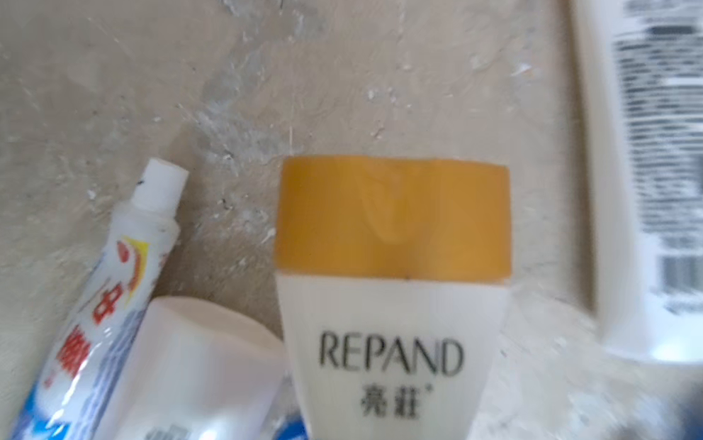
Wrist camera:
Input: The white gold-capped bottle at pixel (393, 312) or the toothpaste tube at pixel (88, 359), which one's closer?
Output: the white gold-capped bottle
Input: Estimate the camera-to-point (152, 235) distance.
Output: around 13.0 cm
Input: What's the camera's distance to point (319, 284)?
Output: around 7.2 cm
